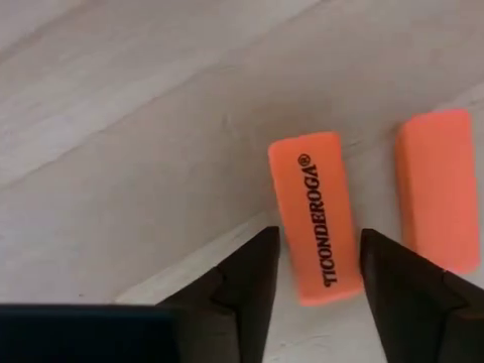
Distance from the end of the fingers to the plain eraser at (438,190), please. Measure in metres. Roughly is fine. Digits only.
0.04
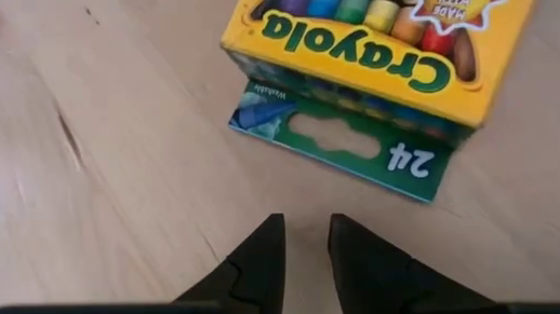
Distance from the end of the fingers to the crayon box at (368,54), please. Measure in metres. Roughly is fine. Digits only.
0.06
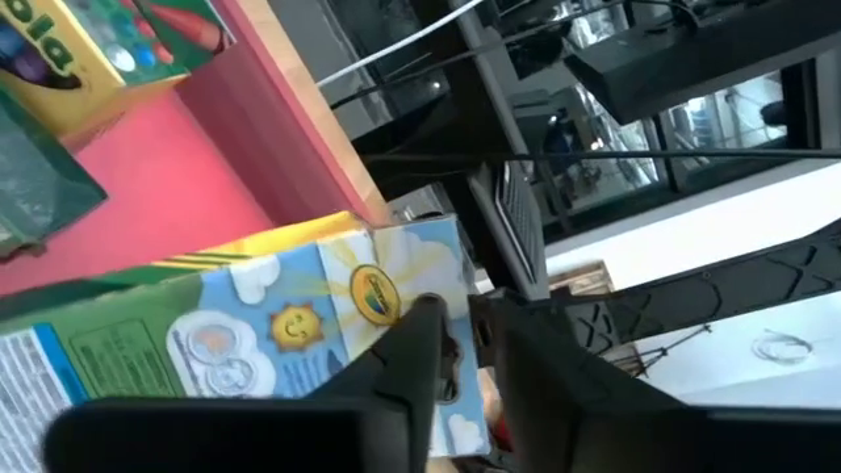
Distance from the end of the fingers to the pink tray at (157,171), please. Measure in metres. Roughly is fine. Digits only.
0.20
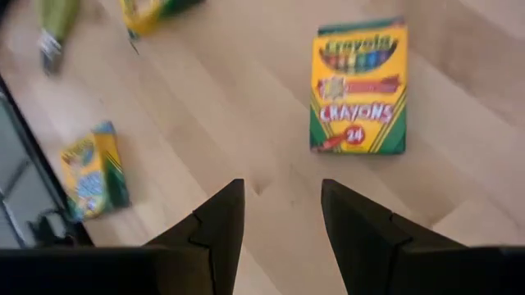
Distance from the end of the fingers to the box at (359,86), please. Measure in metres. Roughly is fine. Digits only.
0.14
